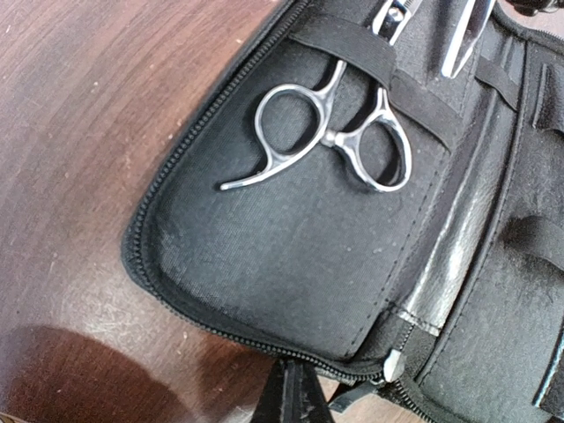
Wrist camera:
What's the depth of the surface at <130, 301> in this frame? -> The depth is 9.0 centimetres.
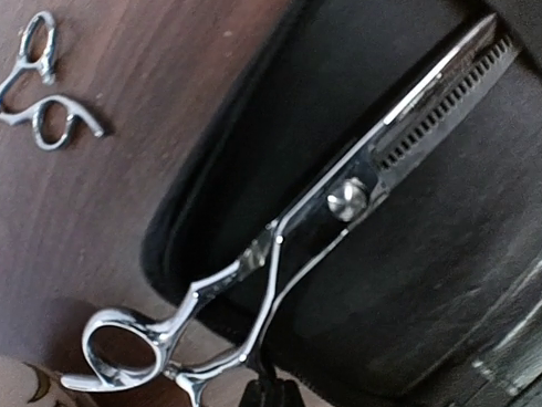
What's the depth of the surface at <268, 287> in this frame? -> The depth is 10.3 centimetres.
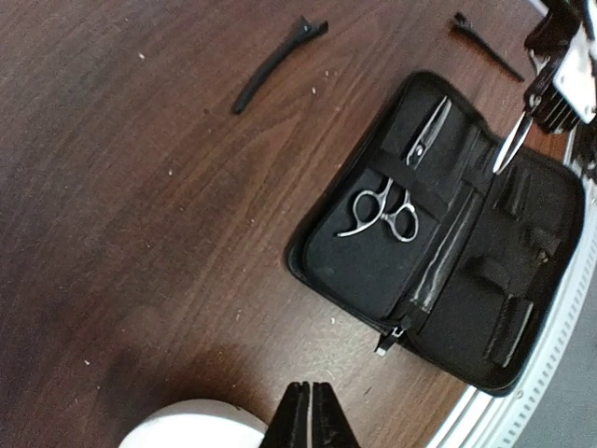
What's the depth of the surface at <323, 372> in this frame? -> The depth is 22.3 centimetres.
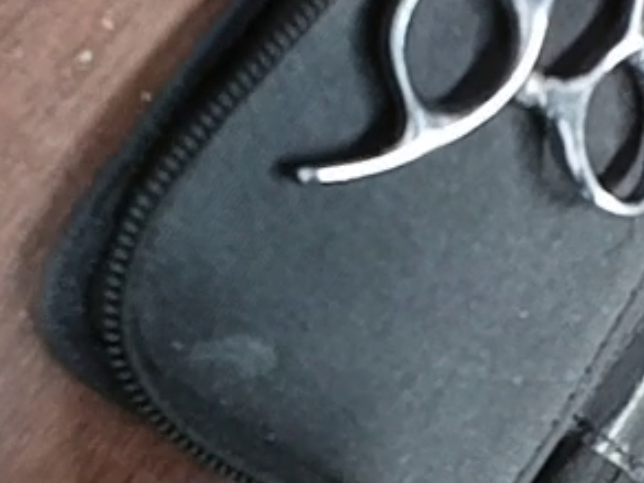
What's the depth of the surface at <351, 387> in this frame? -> The depth is 11.8 centimetres.
